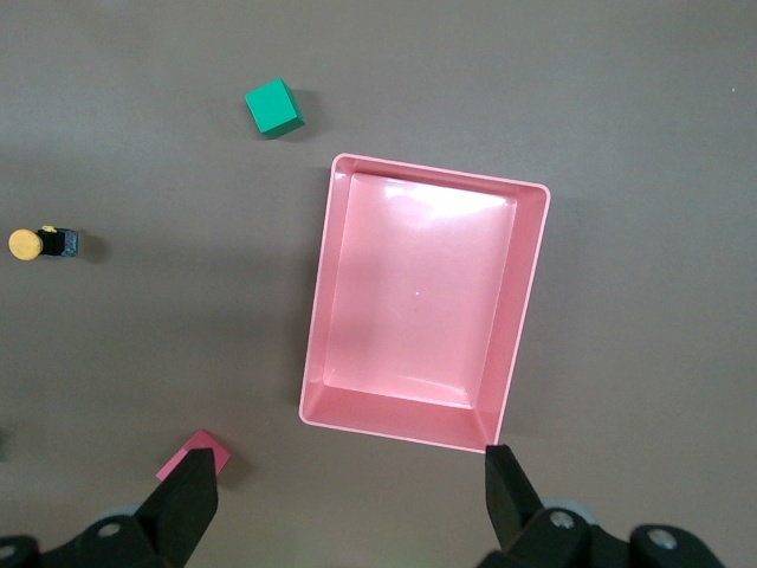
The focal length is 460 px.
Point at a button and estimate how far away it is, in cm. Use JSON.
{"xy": [39, 244], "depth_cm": 54.2}
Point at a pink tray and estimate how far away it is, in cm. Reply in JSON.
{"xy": [323, 310], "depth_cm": 57.9}
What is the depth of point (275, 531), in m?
0.69
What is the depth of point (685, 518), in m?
0.65
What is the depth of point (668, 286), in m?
0.60
